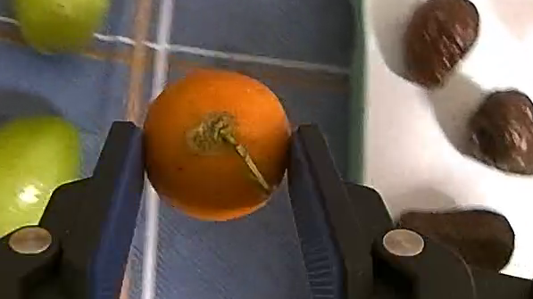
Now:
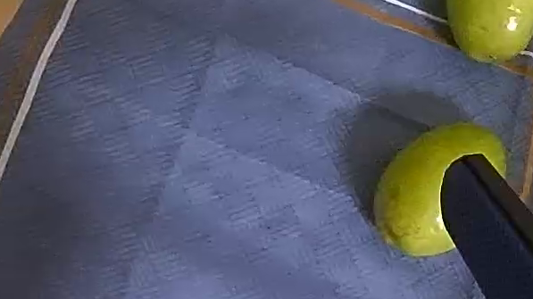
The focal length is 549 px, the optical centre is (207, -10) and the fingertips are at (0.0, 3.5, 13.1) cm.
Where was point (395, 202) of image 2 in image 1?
out of view
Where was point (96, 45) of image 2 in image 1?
out of view
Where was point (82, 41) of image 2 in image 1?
out of view
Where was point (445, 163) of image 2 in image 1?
[11, 154]
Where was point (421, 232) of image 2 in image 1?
out of view
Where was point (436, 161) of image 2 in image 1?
[3, 153]
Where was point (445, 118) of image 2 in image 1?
[25, 111]
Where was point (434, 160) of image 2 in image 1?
[2, 152]
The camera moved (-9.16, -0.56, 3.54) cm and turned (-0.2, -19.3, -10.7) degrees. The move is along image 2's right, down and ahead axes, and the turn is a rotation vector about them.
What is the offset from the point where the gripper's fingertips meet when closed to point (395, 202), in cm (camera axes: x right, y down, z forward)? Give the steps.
Match in image 1: out of view, so can't triangulate
Estimated depth ≈ 15.2 cm
Right of the camera ≈ 5.7 cm
Down from the camera ≈ 6.5 cm
Offset = (right, down, depth) - fingertips = (5.7, 6.5, 15.2) - (0.0, 3.5, 13.1) = (5.7, 3.0, 2.1) cm
Is that point where the fingertips would close? no
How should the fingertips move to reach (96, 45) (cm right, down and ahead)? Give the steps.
Match in image 1: out of view, so can't triangulate
Estimated depth ≈ 20.3 cm
Right of the camera = (x - centre x) * depth / focal length = (96 - 207) * 20.3 / 549 = -4.1 cm
Down from the camera = (y - centre y) * depth / focal length = (45 - (-10)) * 20.3 / 549 = 2.0 cm
Offset = (right, down, depth) - fingertips = (-4.1, 2.0, 20.3) - (0.0, 3.5, 13.1) = (-4.1, -1.5, 7.2) cm
Is that point where the fingertips would close? no
